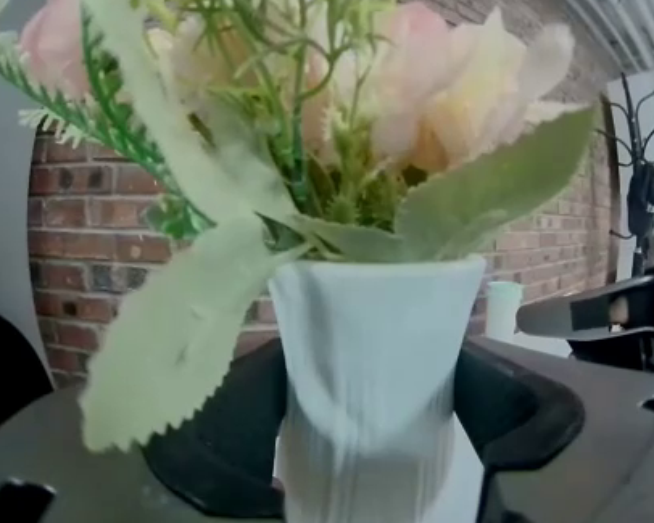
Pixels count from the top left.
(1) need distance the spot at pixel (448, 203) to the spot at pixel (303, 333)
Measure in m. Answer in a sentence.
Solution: A string stretched from the spot at pixel (448, 203) to the spot at pixel (303, 333) would measure 0.052m.
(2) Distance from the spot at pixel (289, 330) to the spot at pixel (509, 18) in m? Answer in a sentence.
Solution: The direct distance between the spot at pixel (509, 18) and the spot at pixel (289, 330) works out to 1.161m.
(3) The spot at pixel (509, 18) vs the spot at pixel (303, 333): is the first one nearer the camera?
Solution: nope
